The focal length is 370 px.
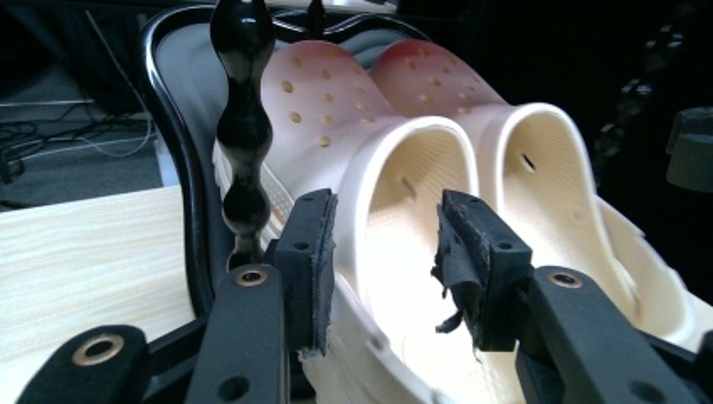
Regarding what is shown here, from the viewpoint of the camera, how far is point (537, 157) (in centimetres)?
23.8

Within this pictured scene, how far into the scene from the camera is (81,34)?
1601 millimetres

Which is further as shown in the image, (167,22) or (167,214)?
(167,214)

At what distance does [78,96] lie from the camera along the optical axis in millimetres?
1806

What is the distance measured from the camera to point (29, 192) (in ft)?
4.58

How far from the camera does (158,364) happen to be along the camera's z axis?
6.2 centimetres

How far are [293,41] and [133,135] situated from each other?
189.2 centimetres

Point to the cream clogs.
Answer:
(486, 157)

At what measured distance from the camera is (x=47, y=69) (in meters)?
1.69

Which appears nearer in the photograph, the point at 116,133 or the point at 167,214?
the point at 167,214

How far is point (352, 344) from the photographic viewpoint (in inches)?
4.60

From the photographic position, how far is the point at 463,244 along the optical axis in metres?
0.09

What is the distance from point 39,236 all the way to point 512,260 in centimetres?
46.1

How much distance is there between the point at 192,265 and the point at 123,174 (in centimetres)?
168.5

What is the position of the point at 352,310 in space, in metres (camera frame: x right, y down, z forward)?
(-0.001, 0.034, 0.115)

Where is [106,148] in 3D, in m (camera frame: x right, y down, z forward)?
(-1.191, -0.254, 1.727)

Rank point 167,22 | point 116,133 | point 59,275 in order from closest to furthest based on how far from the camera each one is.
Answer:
point 167,22, point 59,275, point 116,133

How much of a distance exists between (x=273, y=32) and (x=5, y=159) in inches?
80.66
